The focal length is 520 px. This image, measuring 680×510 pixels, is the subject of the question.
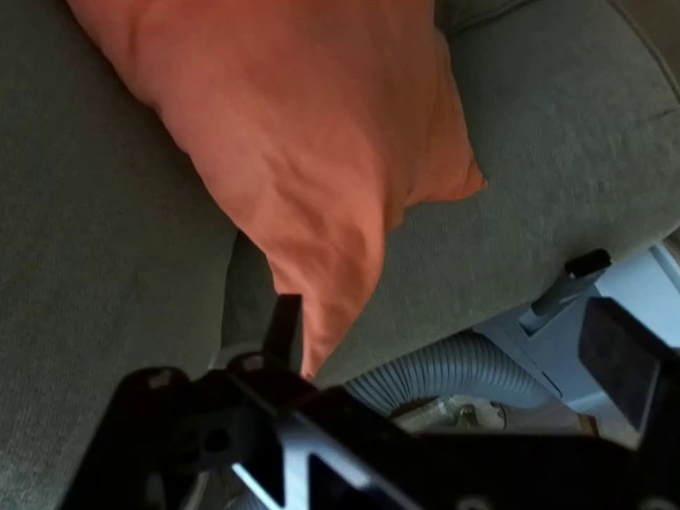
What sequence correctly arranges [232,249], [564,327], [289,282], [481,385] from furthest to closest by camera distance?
[481,385]
[564,327]
[232,249]
[289,282]

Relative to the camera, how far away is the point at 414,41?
33.9cm

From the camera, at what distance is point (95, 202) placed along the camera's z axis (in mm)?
338

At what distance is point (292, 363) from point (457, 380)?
885 millimetres

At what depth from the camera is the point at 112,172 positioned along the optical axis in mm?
356

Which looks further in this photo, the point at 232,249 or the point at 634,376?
the point at 232,249

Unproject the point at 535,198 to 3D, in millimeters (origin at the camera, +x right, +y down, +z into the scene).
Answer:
(222, -64, 589)

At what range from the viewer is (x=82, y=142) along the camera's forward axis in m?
0.33

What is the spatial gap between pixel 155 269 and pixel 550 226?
43.9 centimetres

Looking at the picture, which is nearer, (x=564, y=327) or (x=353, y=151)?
(x=353, y=151)

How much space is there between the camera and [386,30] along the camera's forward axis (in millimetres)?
320

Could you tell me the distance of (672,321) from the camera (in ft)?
2.41

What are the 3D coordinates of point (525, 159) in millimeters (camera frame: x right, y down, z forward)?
(209, -107, 585)

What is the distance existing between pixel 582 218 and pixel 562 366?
409 millimetres

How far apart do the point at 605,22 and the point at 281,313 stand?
0.67 m

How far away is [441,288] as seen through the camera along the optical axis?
60.2cm

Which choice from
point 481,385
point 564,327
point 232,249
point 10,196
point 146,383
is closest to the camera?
point 146,383

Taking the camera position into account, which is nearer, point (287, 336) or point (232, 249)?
point (287, 336)

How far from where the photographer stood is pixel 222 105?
0.30 metres

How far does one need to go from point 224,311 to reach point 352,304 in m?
0.26

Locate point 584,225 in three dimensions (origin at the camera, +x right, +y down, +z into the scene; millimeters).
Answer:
(287, -35, 610)

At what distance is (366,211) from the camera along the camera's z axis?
1.057 ft

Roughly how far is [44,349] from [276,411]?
0.26 metres
